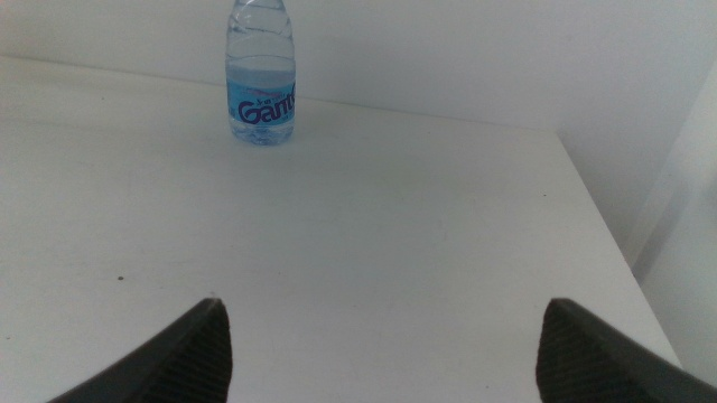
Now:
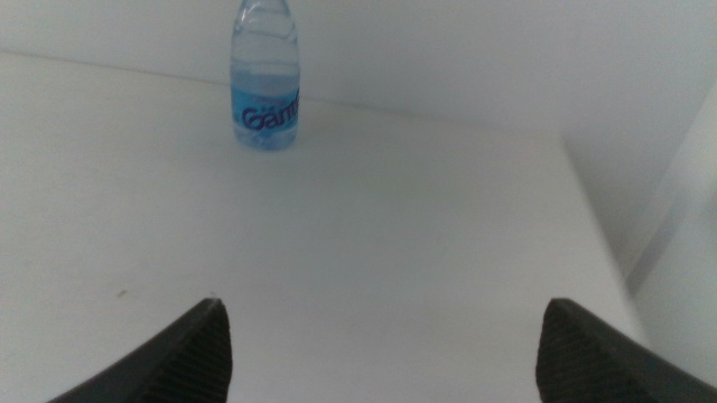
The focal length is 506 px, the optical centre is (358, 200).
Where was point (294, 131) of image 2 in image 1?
[290, 127]
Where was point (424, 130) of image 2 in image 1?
[421, 125]
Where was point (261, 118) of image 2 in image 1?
[257, 111]
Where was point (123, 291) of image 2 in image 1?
[121, 278]
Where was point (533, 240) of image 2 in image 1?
[534, 224]
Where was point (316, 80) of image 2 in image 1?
[312, 79]
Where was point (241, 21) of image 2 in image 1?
[235, 17]
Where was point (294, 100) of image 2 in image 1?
[290, 93]
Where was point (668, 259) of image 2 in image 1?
[671, 247]
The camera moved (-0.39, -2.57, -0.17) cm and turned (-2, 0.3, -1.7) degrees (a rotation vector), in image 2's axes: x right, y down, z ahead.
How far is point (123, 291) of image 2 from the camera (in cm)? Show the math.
In image 1: (121, 278)
Lens distortion: small
Corrected for the turn = (121, 278) rotated by (2, -0.3, 1.7) degrees = (117, 253)
Shift in y = 253 - 291 = -38 px
Pixels from centre = 253 - 200 = 53 px
Depth = (focal length * move down - pixels from centre * move ahead) / shift = (506 * (-2.57) - 53 * (-0.17)) / (-38) = (-1300.42 - (-9.01)) / (-38) = -1291.41 / (-38) = 34.0 cm
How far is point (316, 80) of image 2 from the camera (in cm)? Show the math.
In image 1: (312, 79)
Lens distortion: small
Corrected for the turn = (312, 79) rotated by (2, -0.3, 1.7) degrees = (313, 59)
Shift in y = 59 - 80 = -21 px
Pixels from centre = 59 - 200 = -141 px
Depth = (focal length * move down - pixels from centre * move ahead) / shift = (506 * (-2.57) - (-141) * (-0.17)) / (-21) = (-1300.42 - 23.97) / (-21) = -1324.39 / (-21) = 63.1 cm
